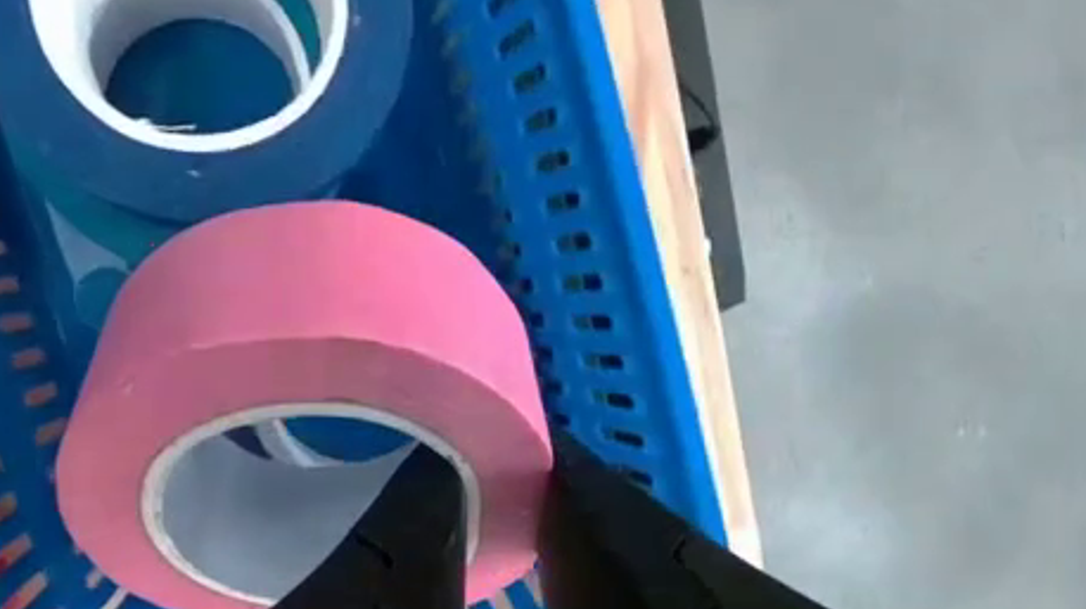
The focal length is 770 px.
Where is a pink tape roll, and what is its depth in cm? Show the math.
Pixel: (311, 309)
Opposite edges: (67, 435), (533, 386)
Size in the image = √((533 - 67)² + (435 - 386)²) = 469 px
True size ≈ 5.5 cm
Depth = focal length · true size / size in the image = 770 · 5.5 / 469 = 9.0 cm
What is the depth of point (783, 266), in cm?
108.6
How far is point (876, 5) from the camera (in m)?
1.089
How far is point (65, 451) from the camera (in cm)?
8.9
